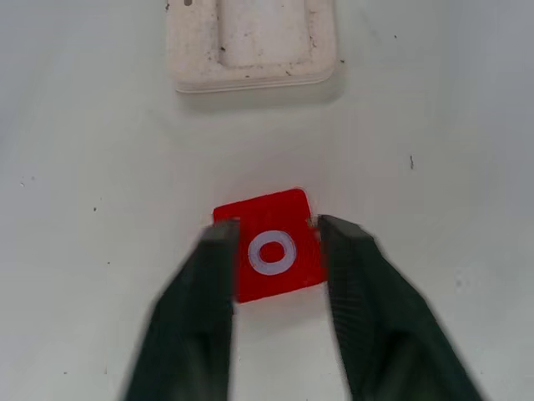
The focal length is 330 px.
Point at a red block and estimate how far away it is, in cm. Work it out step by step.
Position in the image: (279, 242)
Endpoints: (258, 197), (281, 292)
Size in pixels = √((281 - 258)² + (292 - 197)²) = 98 px
Physical size ≈ 3.3 cm
Depth = focal length · physical size / size in pixels = 330 · 3.3 / 98 = 11.1 cm
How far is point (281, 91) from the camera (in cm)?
12.9
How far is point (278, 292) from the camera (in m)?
0.105
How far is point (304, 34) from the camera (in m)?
0.127
